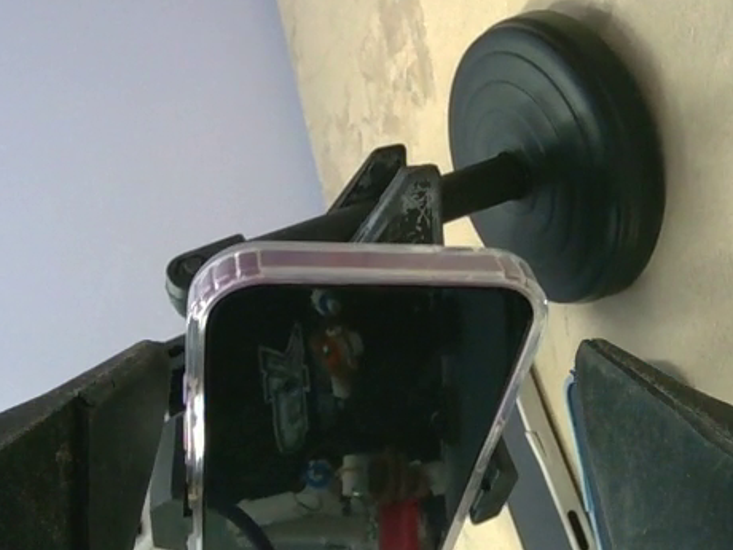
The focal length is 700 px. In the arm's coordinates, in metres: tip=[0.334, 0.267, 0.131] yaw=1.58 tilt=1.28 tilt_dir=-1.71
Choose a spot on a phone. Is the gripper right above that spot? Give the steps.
Phone: at (352, 442)
Spot straight below the gripper: (372, 354)
Offset right in the picture ≈ 0.006 m (measured parallel to the ground, though from here the point appears left of the landing spot)
Offset up in the picture ≈ -0.023 m
Picture right, in the arm's axes = (cos(yaw), sin(yaw)) = (cos(1.58), sin(1.58)) = (-0.009, 1.000)
Picture up, in the arm's axes = (-sin(yaw), cos(yaw)) = (-1.000, -0.009)
Move = offset right × picture right + offset up × picture up = 0.006 × (-0.009, 1.000) + (-0.023) × (-1.000, -0.009) = (0.023, 0.006) m
New position = tip + move = (0.334, 0.267) + (0.023, 0.006) = (0.357, 0.273) m
Length of the move = √(0.023² + 0.006²) = 0.024 m
Lined up (within 0.02 m)? 0.024 ≥ 0.02, so no
